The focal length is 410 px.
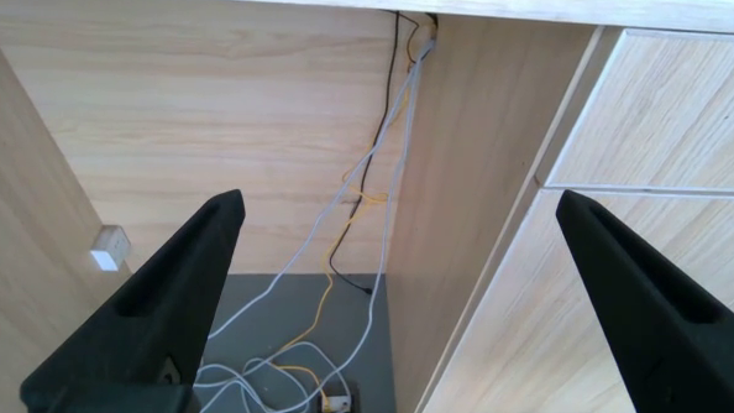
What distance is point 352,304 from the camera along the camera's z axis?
1115 millimetres

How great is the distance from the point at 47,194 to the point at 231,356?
542mm

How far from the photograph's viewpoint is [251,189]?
0.97 m

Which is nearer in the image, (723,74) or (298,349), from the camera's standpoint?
(723,74)

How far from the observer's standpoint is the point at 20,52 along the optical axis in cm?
73.3

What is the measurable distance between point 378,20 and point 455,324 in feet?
1.69

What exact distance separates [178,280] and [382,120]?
0.78 meters

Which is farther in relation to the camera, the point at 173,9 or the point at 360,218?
the point at 360,218

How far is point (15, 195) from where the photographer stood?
762 millimetres

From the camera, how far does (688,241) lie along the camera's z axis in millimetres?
433

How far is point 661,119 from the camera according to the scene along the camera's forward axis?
0.31 meters

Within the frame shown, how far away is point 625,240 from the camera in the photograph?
103 millimetres

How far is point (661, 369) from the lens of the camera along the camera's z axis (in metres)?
0.08

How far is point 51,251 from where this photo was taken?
85.0cm

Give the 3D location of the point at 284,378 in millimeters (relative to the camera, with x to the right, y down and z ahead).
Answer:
(-202, 429, 995)

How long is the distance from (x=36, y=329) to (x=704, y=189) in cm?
110.6

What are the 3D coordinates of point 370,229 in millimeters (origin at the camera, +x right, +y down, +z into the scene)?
(9, 63, 1066)

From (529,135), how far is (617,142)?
2.64 inches

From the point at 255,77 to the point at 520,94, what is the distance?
21.71 inches

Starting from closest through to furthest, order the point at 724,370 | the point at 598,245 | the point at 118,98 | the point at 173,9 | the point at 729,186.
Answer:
1. the point at 724,370
2. the point at 598,245
3. the point at 729,186
4. the point at 173,9
5. the point at 118,98

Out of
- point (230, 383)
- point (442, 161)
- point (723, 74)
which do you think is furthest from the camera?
point (230, 383)

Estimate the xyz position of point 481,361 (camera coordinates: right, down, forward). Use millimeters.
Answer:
(161, 219, 562)

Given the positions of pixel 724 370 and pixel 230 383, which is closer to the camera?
pixel 724 370
